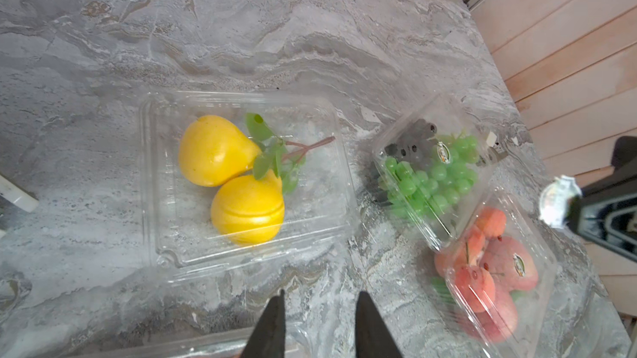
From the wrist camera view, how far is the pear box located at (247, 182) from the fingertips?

15 cm

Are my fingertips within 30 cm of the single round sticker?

yes

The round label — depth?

33 cm

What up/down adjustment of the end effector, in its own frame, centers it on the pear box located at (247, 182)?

5 cm down

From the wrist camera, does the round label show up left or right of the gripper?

right

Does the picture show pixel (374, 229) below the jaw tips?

no

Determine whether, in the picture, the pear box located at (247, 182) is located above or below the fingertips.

above

